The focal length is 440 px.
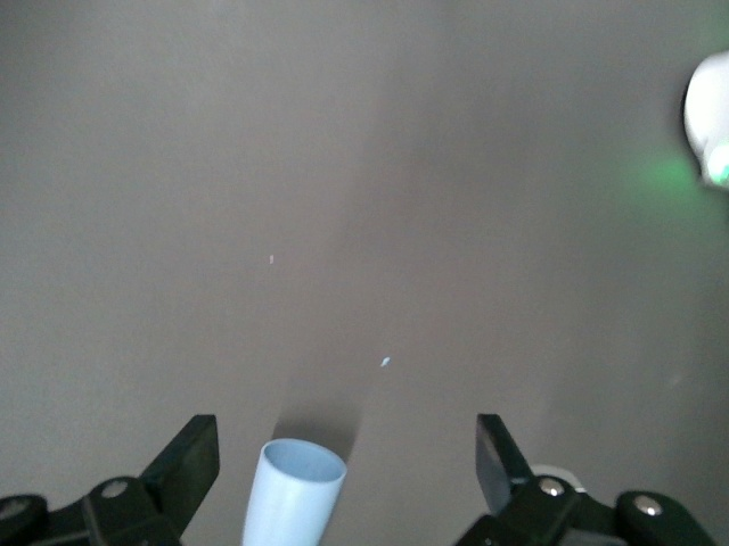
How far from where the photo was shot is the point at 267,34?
0.43 meters

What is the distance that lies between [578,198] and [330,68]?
0.32 metres

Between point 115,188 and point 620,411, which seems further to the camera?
point 620,411

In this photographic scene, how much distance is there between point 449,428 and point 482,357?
84mm

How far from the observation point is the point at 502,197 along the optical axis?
49.9 cm

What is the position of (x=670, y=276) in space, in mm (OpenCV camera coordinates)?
(388, 3, 561)

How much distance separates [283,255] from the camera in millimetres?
431

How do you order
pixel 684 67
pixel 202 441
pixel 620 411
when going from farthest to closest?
pixel 684 67 → pixel 620 411 → pixel 202 441

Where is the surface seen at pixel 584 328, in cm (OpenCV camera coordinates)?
(25.9, 6.4, 52.4)

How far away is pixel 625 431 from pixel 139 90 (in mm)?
653

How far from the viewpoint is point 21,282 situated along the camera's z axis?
0.37 m

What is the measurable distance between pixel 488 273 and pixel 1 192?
465mm

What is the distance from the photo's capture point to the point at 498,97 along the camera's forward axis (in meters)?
0.50

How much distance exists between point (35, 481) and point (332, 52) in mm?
478

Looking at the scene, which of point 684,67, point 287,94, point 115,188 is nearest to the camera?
point 115,188

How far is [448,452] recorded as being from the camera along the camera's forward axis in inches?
18.59

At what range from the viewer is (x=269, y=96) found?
43.1cm

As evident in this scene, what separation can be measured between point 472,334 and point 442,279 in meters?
0.07

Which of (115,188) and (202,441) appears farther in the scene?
(115,188)

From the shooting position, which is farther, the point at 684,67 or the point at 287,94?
the point at 684,67

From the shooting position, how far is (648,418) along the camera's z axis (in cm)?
54.6

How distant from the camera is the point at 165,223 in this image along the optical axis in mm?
403

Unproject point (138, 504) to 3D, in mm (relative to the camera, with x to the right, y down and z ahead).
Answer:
(-52, 52, 99)
